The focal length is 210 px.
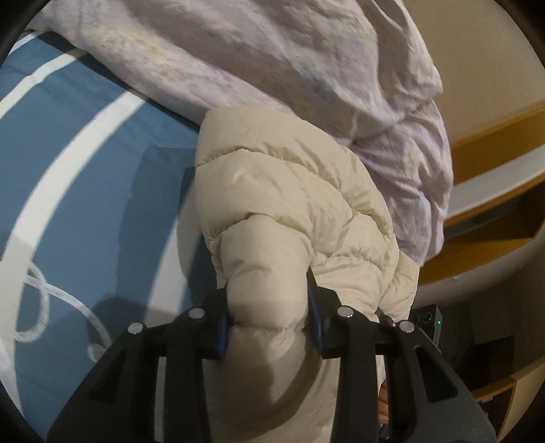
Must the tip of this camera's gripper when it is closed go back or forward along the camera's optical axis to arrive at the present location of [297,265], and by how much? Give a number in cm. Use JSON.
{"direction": "back", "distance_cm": 2.5}

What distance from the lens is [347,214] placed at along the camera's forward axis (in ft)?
0.531

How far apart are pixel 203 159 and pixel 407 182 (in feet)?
1.095

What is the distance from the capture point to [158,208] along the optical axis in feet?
0.547

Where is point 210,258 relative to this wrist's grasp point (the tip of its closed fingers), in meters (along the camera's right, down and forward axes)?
(-0.059, 0.000, 0.063)

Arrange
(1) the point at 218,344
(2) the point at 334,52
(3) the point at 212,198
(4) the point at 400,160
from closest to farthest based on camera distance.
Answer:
(1) the point at 218,344, (3) the point at 212,198, (2) the point at 334,52, (4) the point at 400,160

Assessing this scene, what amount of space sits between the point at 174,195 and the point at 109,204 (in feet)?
0.215

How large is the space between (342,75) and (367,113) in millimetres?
68

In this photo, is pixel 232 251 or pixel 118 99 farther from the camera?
pixel 118 99

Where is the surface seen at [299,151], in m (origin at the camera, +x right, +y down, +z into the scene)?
(0.020, -0.051, 0.144)

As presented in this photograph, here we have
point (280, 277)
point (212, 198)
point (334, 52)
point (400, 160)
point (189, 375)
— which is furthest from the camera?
point (400, 160)

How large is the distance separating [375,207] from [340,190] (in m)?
0.054

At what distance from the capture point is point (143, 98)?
0.175m

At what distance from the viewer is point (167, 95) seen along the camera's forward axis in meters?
0.174

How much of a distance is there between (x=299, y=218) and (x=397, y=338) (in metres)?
0.081

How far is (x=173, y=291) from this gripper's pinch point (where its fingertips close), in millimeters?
87

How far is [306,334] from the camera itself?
0.089 meters

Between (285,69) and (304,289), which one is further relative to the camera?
(285,69)

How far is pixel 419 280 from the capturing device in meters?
1.318

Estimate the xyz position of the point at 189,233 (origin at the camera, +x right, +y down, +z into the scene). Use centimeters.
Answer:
(-7.6, 1.1, 18.5)

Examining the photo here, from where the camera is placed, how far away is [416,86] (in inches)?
8.26

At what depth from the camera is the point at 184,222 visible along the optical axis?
7.22 inches

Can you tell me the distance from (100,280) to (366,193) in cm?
23.6

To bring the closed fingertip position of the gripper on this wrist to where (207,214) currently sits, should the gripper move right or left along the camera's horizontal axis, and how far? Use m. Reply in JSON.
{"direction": "left", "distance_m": 0.038}

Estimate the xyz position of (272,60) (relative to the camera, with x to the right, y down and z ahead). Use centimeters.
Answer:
(0.1, -17.4, 17.6)

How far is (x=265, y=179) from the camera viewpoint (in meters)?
0.121

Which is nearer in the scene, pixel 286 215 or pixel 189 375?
pixel 189 375
